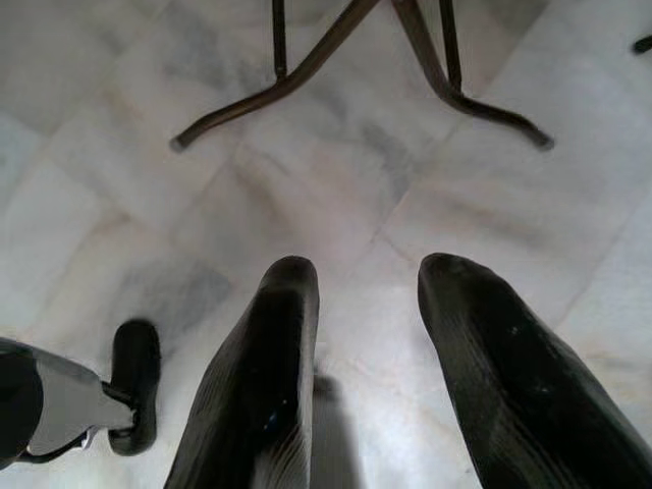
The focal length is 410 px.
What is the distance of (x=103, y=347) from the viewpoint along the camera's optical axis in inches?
25.13

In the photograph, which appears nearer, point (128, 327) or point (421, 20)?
point (421, 20)

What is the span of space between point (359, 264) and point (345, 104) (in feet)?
0.918

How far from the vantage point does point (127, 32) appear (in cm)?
77.6

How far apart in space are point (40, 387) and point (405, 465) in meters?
0.502

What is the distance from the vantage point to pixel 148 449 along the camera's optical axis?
599 millimetres

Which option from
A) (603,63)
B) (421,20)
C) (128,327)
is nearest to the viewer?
(421,20)

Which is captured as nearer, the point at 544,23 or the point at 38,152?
the point at 38,152

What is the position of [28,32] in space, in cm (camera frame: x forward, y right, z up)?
(82.0, -59.7, 42.7)

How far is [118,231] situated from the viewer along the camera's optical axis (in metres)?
0.669

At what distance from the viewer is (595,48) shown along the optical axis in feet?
2.702

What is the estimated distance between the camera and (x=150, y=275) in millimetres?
658

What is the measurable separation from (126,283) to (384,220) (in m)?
0.428

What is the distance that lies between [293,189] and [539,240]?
416 mm

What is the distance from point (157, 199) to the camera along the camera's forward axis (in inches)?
26.77

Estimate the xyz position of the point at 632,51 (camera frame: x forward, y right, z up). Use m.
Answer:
(0.828, 0.620, 0.392)

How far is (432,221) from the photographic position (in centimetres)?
68.0

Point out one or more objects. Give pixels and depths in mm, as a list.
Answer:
- floor (123,131): 705 mm
